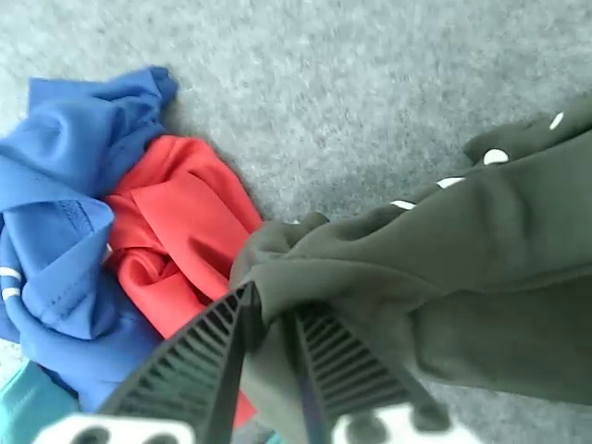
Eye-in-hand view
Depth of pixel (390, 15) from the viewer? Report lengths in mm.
The depth is 240 mm.

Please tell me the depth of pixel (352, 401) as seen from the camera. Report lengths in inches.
Maybe 3.2 in.

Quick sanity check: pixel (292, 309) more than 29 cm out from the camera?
Nope

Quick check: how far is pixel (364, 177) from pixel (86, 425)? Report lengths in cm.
roughly 18.7 cm

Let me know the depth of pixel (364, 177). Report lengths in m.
0.232 m or so.

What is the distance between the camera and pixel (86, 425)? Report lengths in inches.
About 2.8 in from the camera.

